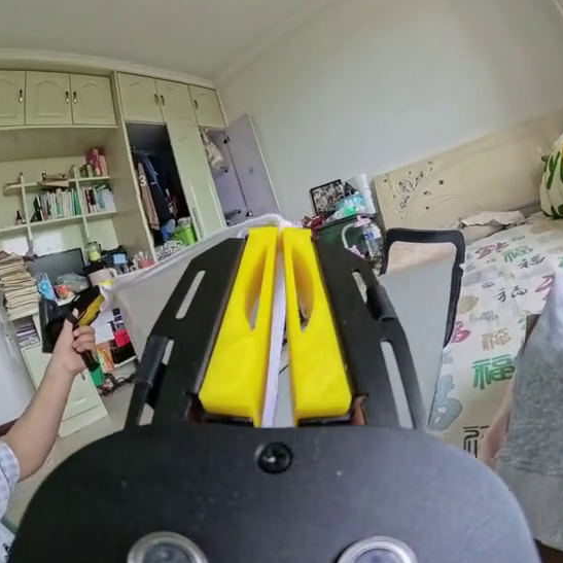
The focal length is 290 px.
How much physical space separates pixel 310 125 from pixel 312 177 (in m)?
0.522

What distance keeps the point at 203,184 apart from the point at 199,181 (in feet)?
0.178

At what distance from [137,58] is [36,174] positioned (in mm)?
1592

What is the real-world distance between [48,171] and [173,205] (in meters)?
1.409

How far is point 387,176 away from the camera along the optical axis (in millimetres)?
2236

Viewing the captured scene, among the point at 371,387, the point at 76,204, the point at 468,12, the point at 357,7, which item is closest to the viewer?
the point at 371,387

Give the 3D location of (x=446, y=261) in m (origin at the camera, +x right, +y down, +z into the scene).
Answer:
(0.895, -0.083, 1.432)

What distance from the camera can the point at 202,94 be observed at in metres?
2.924

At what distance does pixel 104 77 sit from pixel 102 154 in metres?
0.825

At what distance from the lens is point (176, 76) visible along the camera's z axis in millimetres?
2656

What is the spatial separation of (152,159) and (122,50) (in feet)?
3.890

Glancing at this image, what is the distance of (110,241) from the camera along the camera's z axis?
2.668 meters

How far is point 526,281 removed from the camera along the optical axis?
2.528 ft

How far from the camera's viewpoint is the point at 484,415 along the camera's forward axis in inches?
16.20

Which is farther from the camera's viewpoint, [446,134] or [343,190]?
[343,190]

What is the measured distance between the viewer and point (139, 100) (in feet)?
7.709

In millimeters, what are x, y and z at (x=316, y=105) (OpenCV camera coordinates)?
(339, -1665, 2422)

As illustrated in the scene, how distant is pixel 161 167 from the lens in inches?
105.99

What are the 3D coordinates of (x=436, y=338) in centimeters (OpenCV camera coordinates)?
(42.1, 16.5, 72.8)

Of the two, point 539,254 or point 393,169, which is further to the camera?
point 393,169

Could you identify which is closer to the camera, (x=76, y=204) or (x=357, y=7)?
(x=357, y=7)

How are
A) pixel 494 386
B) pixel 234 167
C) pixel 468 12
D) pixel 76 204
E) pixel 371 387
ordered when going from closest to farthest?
1. pixel 371 387
2. pixel 494 386
3. pixel 468 12
4. pixel 76 204
5. pixel 234 167

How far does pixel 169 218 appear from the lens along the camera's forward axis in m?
2.672
